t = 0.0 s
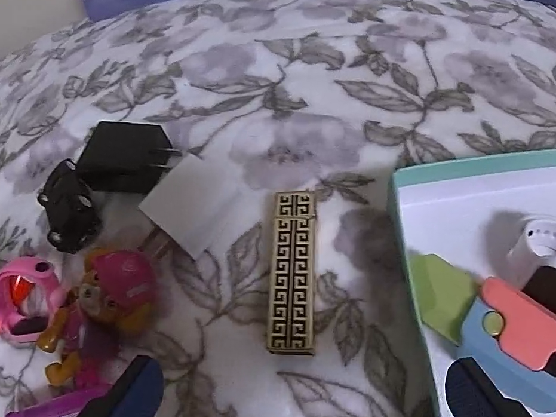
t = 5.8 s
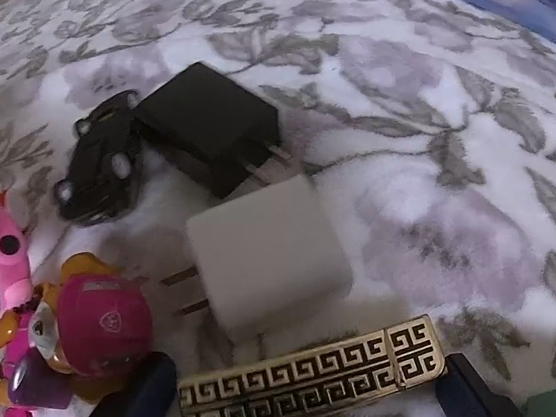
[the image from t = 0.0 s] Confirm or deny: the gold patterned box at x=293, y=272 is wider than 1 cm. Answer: Yes
